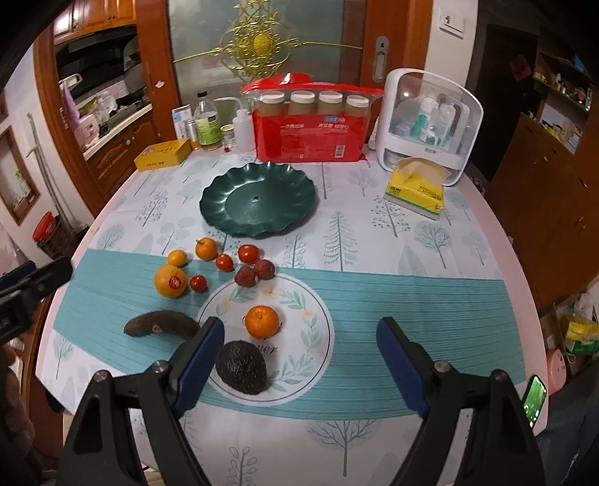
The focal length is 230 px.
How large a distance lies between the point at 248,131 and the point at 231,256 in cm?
40.0

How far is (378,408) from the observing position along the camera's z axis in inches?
9.36

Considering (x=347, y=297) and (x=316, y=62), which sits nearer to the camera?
(x=347, y=297)

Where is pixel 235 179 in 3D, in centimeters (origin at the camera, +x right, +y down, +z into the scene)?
(-15.2, -18.2, 49.8)

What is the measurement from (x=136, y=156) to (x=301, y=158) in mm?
1503

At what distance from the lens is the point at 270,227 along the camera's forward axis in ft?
1.316

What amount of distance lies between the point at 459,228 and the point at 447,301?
0.212 metres

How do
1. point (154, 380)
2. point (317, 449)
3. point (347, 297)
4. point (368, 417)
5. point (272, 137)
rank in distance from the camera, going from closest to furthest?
point (154, 380) → point (317, 449) → point (368, 417) → point (347, 297) → point (272, 137)

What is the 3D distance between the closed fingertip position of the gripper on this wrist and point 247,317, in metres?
0.179

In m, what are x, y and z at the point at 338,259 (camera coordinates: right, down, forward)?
(0.063, 0.004, 0.381)

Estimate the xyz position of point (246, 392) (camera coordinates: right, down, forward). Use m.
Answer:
(-0.062, 0.157, 0.226)

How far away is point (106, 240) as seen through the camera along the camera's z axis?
1.321 ft

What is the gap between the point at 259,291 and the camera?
0.343 metres

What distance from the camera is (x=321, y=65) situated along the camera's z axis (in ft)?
1.655

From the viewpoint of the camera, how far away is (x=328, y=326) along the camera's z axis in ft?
1.018

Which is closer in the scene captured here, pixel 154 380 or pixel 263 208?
pixel 154 380

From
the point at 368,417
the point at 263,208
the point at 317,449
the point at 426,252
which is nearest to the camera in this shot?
the point at 317,449

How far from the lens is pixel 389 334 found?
3.96 inches

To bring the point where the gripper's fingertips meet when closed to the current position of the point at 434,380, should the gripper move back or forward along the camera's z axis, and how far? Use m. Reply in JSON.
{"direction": "back", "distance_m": 0.062}

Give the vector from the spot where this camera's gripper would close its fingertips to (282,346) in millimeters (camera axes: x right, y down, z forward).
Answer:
(-25, 84, 164)

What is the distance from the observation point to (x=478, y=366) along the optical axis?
256 millimetres

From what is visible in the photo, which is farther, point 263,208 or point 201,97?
point 201,97

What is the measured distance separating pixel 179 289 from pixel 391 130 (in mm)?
560

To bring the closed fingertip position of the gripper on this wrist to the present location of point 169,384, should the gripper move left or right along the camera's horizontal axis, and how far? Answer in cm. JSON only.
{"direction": "left", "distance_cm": 5.0}

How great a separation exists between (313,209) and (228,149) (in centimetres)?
36.5

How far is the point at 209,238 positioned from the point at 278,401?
275 mm

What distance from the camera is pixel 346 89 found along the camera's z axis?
0.411 m
